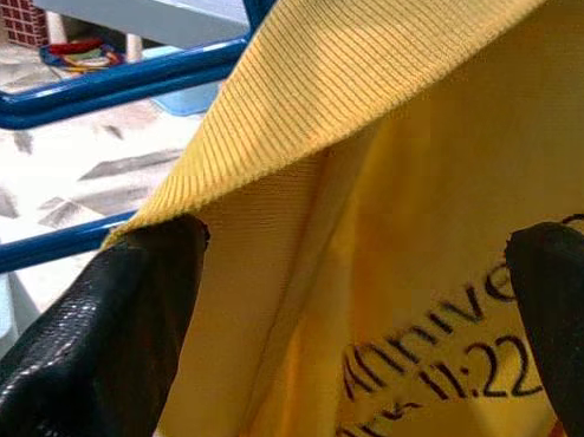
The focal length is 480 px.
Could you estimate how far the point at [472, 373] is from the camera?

The scene depth at the point at [472, 373] is 14.2 cm.

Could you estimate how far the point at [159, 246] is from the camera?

The scene depth at the point at [159, 246] is 7.7 cm.

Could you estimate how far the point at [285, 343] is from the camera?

The scene depth at the point at [285, 343] is 13.9 cm.

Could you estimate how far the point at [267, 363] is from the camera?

The scene depth at the point at [267, 363] is 13.9 cm.

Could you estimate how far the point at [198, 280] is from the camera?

The scene depth at the point at [198, 280] is 8.9 cm.

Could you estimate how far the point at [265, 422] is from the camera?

The scene depth at the point at [265, 422] is 14.3 cm.

